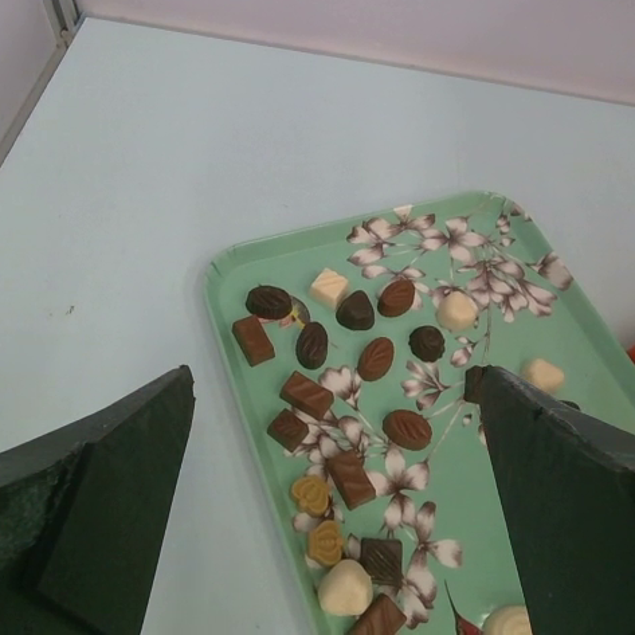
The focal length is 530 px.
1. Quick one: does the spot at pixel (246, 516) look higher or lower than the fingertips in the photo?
Lower
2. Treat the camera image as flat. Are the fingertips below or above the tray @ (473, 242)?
Below
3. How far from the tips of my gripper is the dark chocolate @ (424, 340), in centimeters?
26.4 centimeters
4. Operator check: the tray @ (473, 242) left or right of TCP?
Right
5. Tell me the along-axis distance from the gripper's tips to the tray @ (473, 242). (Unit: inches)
10.9 inches
